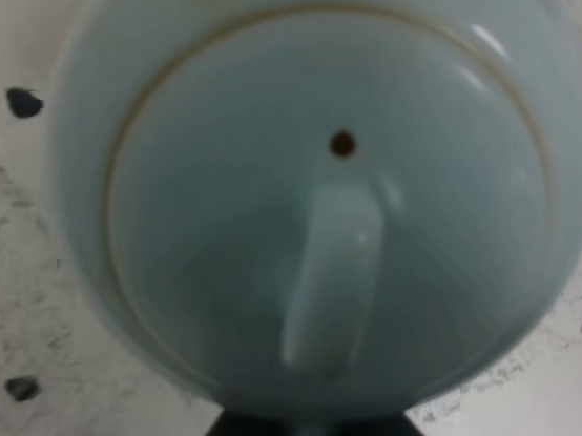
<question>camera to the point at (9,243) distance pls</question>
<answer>213 mm</answer>
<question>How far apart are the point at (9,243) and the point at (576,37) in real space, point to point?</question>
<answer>186 mm</answer>
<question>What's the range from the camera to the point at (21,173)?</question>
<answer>209 mm</answer>
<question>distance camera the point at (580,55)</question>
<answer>179 mm</answer>
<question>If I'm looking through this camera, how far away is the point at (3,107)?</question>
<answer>206 mm</answer>
